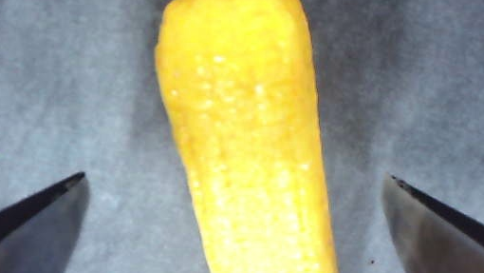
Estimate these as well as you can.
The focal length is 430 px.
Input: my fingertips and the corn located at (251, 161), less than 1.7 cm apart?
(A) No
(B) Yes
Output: (A) No
